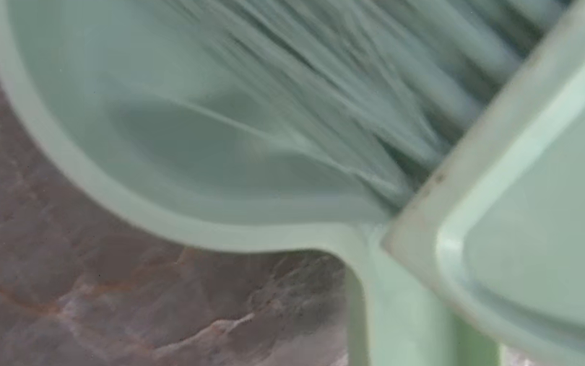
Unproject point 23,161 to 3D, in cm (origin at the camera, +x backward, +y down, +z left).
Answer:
(-10.3, -0.3, 5.5)

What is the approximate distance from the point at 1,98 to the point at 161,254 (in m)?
0.042

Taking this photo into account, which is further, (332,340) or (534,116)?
(332,340)

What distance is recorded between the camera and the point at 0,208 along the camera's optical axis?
10.2 centimetres

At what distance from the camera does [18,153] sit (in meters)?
0.103

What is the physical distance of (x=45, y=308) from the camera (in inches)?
4.11

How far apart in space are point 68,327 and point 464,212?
8.8cm

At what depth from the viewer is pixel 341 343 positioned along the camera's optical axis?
118 mm

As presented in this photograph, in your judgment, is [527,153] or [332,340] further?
[332,340]

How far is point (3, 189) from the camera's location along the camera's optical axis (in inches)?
4.03

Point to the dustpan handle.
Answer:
(425,365)

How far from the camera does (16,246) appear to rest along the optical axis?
10.3 centimetres

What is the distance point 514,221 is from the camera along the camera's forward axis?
61mm

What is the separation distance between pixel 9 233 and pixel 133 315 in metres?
0.030

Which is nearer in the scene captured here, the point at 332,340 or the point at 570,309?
the point at 570,309

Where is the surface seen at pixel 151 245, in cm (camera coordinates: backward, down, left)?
(-10.8, 1.4, 3.1)

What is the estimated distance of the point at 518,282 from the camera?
0.206 ft

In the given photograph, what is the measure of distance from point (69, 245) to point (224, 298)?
35mm
